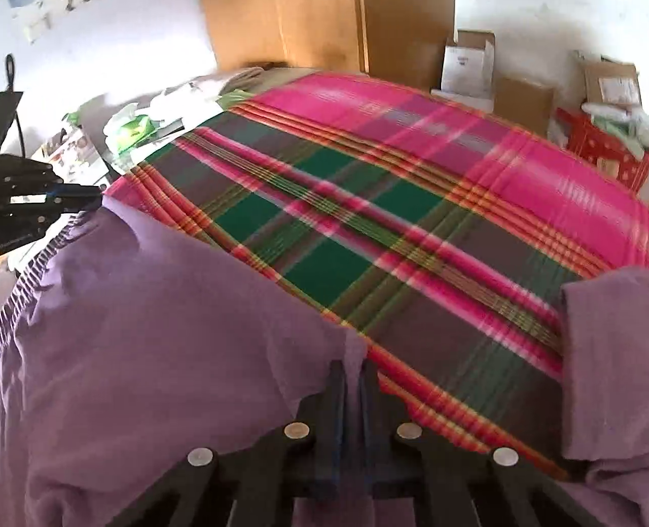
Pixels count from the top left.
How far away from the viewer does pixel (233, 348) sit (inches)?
I'd estimate 5.8 in.

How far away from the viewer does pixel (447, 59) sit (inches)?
I'd estimate 35.5 in.

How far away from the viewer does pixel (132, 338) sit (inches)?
I'd estimate 6.2 in.

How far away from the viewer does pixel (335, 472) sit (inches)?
I'd estimate 2.5 in.

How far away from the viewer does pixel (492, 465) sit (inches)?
I'd estimate 2.1 in.

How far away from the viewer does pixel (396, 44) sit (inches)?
I'd estimate 28.9 in.

